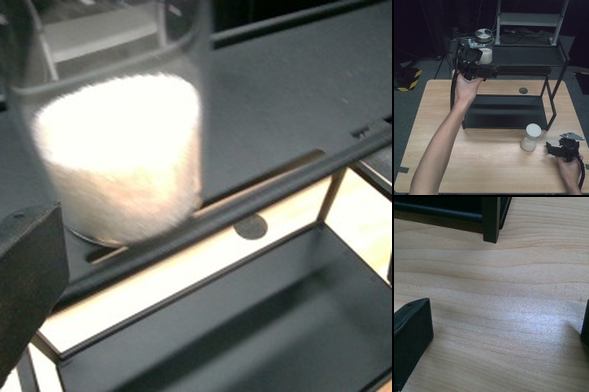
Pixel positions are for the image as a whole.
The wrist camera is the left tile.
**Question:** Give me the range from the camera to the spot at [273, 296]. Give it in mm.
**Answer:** Roughly 421 millimeters from the viewpoint.

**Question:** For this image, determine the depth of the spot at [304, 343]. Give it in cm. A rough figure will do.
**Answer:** 38 centimeters, roughly.

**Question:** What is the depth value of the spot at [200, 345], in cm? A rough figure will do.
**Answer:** The depth is 38 centimeters.

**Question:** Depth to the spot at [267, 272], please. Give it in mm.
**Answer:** I'd estimate 443 millimeters.

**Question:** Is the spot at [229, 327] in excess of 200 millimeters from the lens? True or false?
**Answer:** true

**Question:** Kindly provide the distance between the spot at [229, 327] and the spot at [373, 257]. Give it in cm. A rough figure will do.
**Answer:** Estimated: 21 centimeters.

